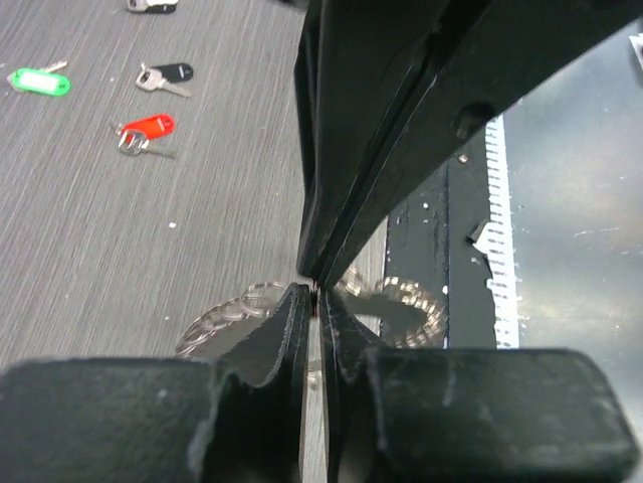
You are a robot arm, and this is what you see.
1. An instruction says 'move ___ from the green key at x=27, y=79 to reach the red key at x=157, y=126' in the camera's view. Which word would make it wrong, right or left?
left
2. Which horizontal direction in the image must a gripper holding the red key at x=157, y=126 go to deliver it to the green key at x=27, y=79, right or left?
left
